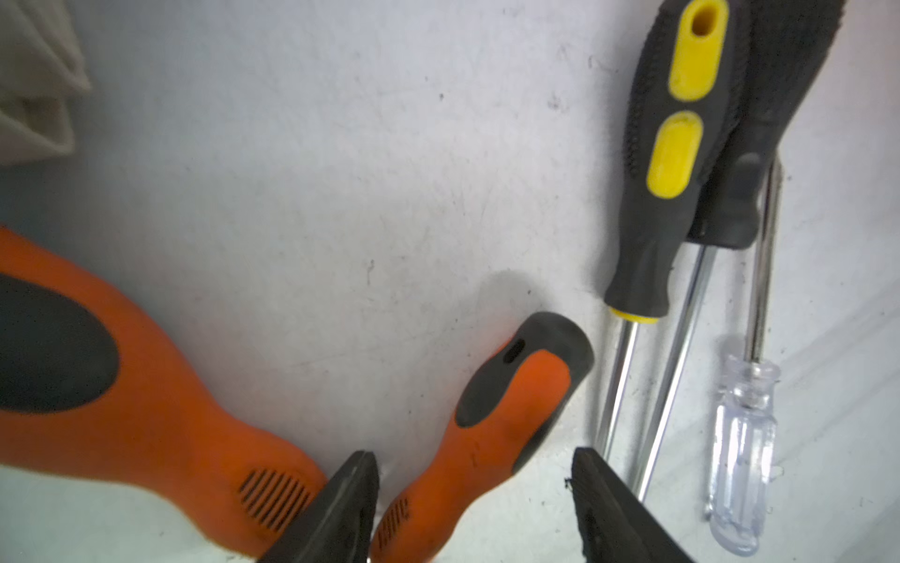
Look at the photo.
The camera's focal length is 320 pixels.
Operator: For alignment with the larger orange screwdriver located at (121, 390), would you move the gripper left or right?
Robot: left
Operator: wrist camera: gripper needs up or down to point at the small orange-and-grey screwdriver located at (506, 405)?
Robot: up
Operator: For alignment with the small orange-and-grey screwdriver located at (506, 405), what lateral step should the arm take (centimetres)? A rough figure will do.
Robot: right 1
Operator: Estimate the vertical offset, in the gripper's frame, from the end-effector axis to the larger orange screwdriver located at (121, 390). I need it in centimetres. A rough figure will do.
Robot: up 4
